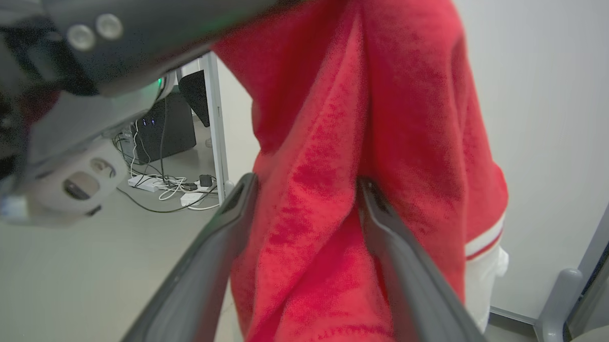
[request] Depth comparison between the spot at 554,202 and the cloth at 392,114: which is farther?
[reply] The spot at 554,202
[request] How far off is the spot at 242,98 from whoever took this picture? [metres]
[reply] 0.771 metres
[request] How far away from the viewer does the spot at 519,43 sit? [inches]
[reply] 16.8 inches
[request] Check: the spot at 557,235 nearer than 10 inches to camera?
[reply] No
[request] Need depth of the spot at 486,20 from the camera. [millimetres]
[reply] 438 millimetres
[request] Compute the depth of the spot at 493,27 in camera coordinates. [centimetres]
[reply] 43.7 centimetres
